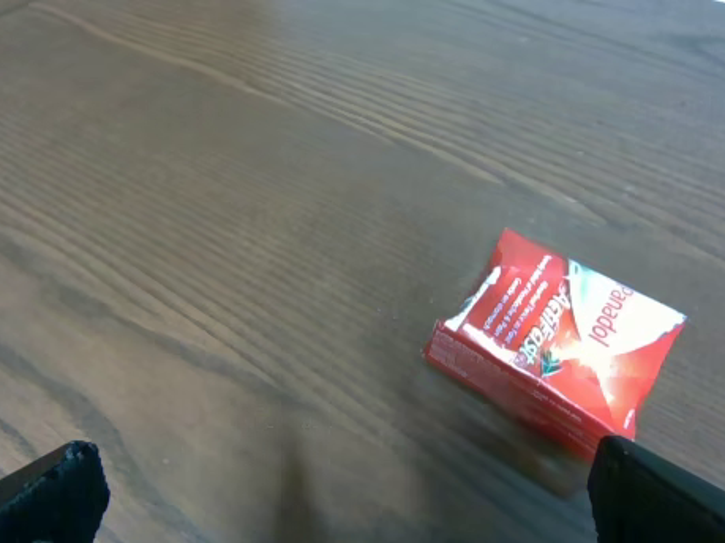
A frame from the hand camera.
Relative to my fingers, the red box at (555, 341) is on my right.
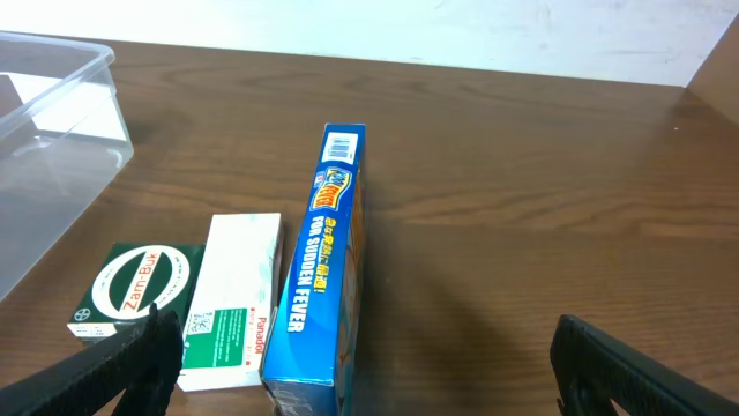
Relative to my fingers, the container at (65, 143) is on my left.
